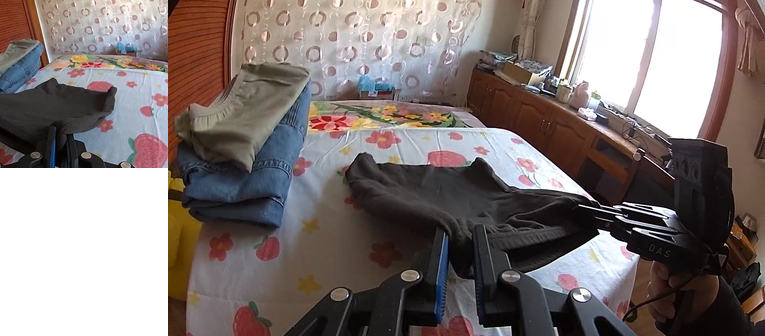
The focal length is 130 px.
Q1. which of the flowered bedsheet located at [154, 122] and pixel [164, 51] does the camera see from farther away
A1. pixel [164, 51]

Q2. which of pixel [67, 53] and pixel [129, 27] does the camera see from farther away
A2. pixel [67, 53]

Q3. which of pixel [52, 63] and pixel [66, 17] does the camera see from farther away
A3. pixel [66, 17]

Q4. Estimate the real-world distance between the flowered bedsheet located at [154, 122] and pixel [52, 63]. (in feet)
A4. about 4.5 ft

